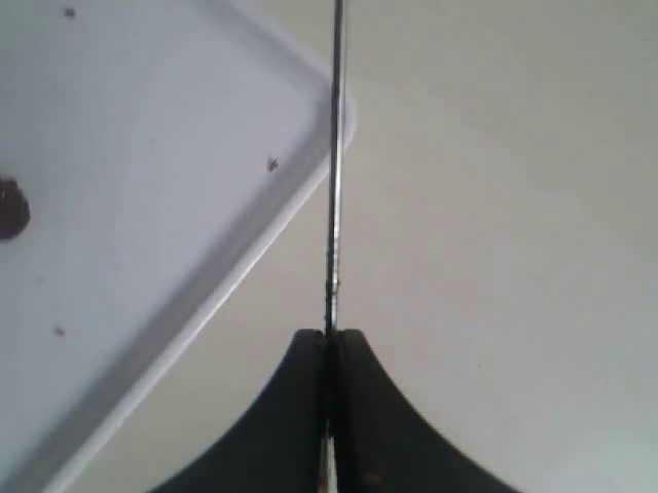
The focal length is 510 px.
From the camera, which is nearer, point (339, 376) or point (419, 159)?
point (339, 376)

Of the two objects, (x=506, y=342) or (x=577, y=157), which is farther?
(x=577, y=157)

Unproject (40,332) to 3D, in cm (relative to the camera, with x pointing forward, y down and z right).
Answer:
(21.1, 4.3, -11.8)

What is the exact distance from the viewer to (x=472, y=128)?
26.2 cm

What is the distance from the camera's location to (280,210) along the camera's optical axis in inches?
9.13

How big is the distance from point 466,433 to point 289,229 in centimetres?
12.5

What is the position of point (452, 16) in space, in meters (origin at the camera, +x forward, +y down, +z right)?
(0.272, -0.112, 0.067)

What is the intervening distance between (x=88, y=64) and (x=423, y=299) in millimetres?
189

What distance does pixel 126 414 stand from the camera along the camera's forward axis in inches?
8.09

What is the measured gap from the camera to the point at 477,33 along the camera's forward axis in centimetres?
27.3

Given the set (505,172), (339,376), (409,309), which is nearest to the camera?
(339,376)

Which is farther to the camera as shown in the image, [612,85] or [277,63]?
[612,85]

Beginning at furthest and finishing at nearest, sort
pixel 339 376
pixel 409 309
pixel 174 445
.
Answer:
pixel 409 309 → pixel 174 445 → pixel 339 376

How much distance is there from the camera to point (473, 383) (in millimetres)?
239

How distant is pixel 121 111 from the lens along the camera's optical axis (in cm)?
23.2

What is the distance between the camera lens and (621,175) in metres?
0.272

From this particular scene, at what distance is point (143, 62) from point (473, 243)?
18.0cm

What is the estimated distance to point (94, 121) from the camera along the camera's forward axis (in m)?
0.229

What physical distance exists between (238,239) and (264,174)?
0.034 meters

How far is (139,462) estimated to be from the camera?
0.210 meters

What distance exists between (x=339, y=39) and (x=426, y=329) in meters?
0.149

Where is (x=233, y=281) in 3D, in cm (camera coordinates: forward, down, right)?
(22.0, 2.4, -4.1)

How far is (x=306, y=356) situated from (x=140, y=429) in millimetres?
146
